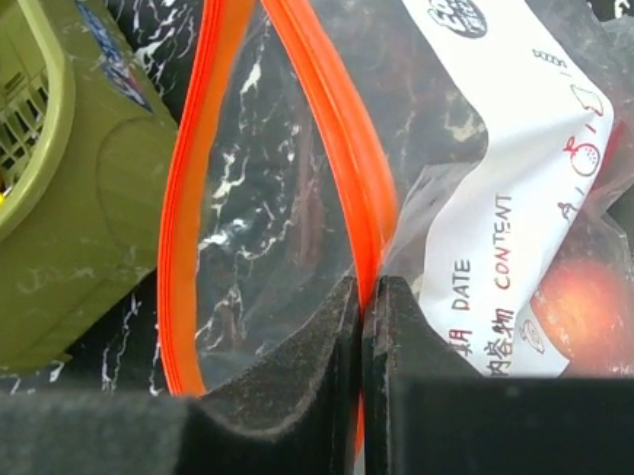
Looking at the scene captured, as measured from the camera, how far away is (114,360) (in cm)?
51.9

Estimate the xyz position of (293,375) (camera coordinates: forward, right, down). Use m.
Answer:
(0.091, -0.003, 0.019)

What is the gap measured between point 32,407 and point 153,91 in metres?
0.510

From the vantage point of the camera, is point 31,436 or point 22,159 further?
point 22,159

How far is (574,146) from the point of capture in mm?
153

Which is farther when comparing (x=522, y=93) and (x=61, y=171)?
(x=61, y=171)

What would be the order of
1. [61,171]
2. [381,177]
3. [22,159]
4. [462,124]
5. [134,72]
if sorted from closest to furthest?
[381,177] → [462,124] → [61,171] → [134,72] → [22,159]

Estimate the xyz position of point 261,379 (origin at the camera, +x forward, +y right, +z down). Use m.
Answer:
(0.090, -0.007, 0.020)

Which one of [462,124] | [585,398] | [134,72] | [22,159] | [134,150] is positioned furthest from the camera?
[22,159]

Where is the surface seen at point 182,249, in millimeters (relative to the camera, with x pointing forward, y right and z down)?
(184, -37, 3)

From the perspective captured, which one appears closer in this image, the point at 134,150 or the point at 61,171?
the point at 61,171

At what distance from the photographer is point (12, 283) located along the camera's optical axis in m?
0.406

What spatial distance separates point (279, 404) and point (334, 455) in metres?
0.018

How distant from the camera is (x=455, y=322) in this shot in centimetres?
14.2

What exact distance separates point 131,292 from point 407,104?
0.431 metres

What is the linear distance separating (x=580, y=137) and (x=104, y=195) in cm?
31.9

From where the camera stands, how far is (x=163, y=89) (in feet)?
1.857

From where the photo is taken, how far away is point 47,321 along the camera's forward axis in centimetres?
46.0

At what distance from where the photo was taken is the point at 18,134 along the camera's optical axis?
0.605 m

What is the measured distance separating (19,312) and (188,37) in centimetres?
27.2

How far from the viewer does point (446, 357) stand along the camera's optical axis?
0.095 metres

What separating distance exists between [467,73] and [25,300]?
366 mm

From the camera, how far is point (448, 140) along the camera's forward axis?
0.137 m
